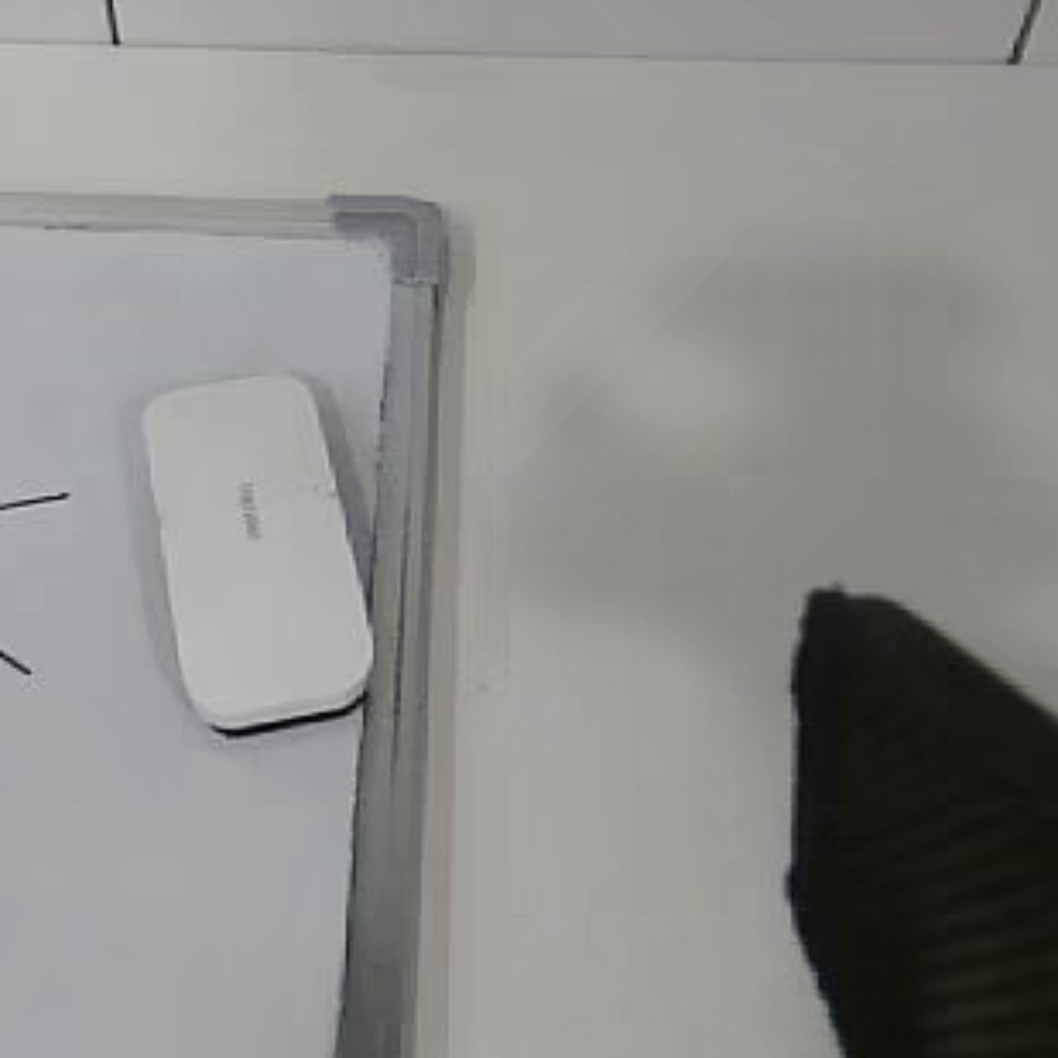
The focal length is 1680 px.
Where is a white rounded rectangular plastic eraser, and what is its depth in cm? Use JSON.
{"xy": [258, 549], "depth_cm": 57.0}
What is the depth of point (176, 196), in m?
0.721
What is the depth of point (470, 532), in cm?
60.5
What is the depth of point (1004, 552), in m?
0.593
